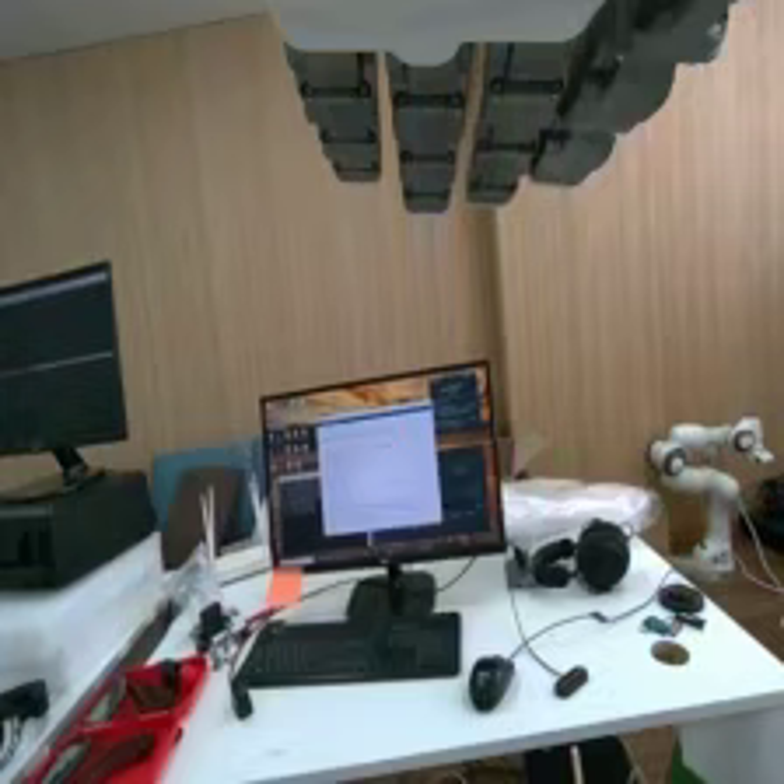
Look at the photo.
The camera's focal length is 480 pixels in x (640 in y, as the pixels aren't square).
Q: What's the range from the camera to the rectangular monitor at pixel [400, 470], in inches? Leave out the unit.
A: 43.5
